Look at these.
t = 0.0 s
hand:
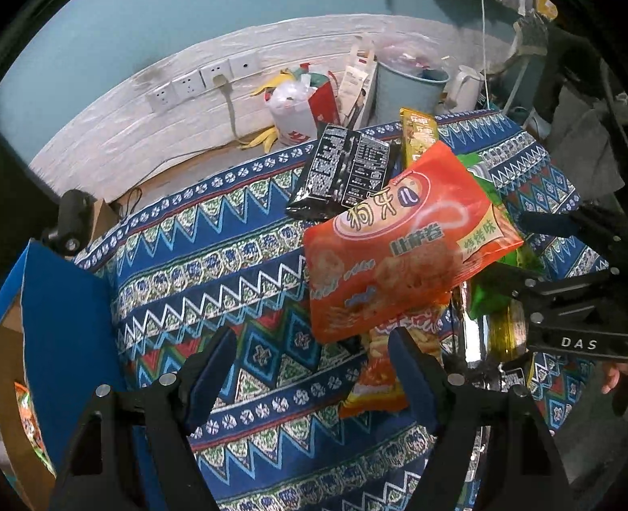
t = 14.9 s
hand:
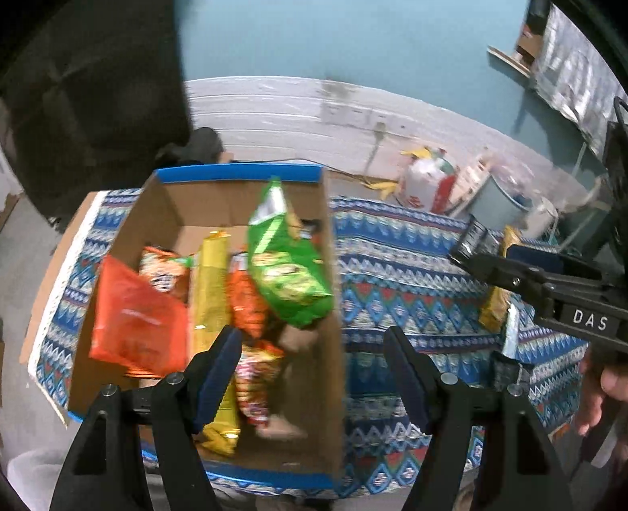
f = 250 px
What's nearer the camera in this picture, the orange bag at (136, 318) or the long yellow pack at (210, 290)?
orange bag
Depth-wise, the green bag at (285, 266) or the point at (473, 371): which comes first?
green bag at (285, 266)
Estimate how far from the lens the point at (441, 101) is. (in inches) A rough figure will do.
26
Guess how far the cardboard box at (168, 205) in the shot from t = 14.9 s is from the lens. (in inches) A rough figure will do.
12
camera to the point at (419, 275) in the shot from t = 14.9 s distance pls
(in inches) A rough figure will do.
13
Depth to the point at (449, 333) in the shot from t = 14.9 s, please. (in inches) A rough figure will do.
12
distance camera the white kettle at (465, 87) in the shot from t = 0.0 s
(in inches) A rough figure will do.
26
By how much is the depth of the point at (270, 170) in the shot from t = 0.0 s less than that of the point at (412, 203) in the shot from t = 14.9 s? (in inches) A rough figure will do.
23
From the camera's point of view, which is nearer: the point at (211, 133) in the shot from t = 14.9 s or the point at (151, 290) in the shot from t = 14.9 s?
point at (151, 290) in the shot from t = 14.9 s
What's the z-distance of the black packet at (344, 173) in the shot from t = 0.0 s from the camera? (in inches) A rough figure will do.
8
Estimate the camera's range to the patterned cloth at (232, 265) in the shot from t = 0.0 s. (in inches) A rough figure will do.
8
